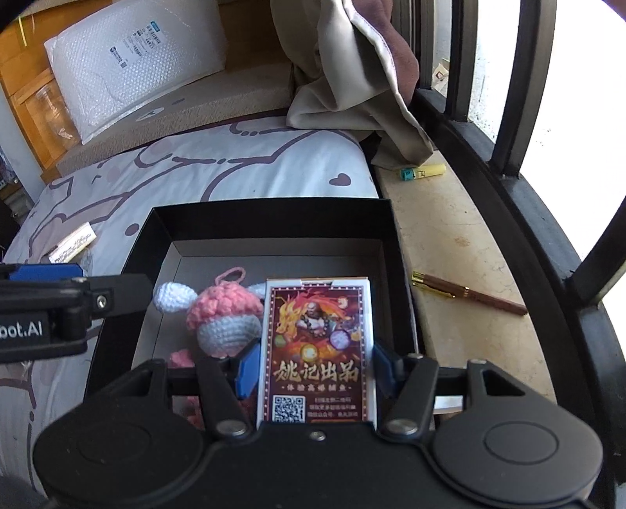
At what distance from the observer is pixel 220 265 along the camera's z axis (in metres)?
0.254

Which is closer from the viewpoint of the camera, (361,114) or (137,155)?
(361,114)

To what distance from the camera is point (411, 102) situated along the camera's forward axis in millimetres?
387

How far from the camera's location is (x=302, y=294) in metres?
0.144

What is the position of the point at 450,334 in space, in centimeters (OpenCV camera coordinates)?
(13.0, 6.3, 26.1)

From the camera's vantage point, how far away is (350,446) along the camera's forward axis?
0.166 feet

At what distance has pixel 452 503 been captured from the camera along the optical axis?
0.033m

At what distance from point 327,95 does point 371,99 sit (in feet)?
0.213

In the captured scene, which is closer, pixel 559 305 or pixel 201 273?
pixel 559 305

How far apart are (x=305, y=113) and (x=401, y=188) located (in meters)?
0.182

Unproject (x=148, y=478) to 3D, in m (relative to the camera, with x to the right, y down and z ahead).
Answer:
(-0.031, 0.037, 0.035)

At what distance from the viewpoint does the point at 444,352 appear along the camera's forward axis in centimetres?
25.1

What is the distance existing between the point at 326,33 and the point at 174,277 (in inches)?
13.13

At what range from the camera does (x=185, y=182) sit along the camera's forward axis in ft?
1.131

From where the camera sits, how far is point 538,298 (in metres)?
0.181

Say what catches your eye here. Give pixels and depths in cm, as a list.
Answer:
- brown pen [468, 294]: 28.0 cm
- red playing-card box [319, 345]: 13.0 cm
- black open box [270, 219]: 22.4 cm
- yellow lighter [425, 171]: 40.3 cm

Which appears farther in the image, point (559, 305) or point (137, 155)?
point (137, 155)

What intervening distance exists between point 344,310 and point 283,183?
0.225 meters
